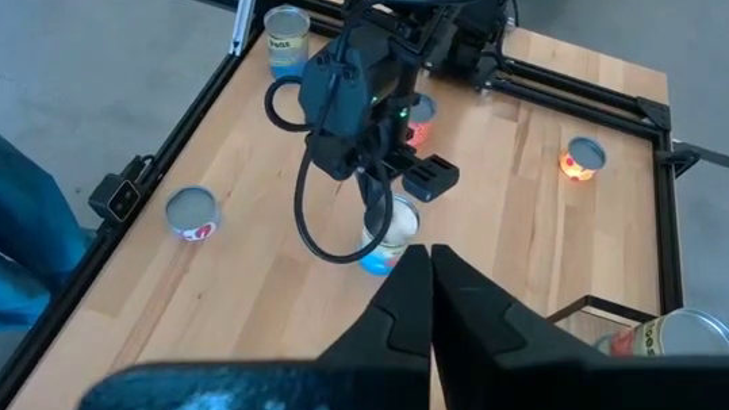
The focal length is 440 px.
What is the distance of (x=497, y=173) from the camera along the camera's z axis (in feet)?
2.231

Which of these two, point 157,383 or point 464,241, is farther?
point 464,241

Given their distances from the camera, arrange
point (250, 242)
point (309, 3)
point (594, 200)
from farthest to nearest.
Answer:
point (309, 3)
point (594, 200)
point (250, 242)

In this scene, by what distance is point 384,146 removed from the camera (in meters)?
0.428

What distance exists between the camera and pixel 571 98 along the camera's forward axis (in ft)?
2.526

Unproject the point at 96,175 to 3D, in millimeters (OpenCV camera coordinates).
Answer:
(-909, -102, 1519)

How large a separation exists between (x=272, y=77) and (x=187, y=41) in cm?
137.4

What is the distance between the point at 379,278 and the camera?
0.577 metres

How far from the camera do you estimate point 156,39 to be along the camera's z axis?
185.0cm

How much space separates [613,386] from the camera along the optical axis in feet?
0.114

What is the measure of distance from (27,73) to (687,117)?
2891 millimetres

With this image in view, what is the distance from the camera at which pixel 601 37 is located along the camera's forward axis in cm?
228.1

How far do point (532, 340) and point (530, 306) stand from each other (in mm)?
567

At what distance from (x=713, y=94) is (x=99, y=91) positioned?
2.859 metres

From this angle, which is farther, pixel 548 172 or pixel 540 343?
pixel 548 172

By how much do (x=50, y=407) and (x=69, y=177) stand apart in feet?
4.137

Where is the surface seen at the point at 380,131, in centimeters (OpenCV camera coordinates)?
(1.6, -6.9, 41.5)

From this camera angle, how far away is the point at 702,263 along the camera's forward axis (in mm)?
1651

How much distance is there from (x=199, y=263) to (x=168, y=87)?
1.407 metres

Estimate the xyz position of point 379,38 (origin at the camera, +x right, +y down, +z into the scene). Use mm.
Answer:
(12, -130, 340)

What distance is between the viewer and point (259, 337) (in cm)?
52.7

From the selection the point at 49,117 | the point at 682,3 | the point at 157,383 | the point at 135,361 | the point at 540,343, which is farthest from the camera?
the point at 682,3

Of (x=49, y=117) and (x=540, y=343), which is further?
(x=49, y=117)
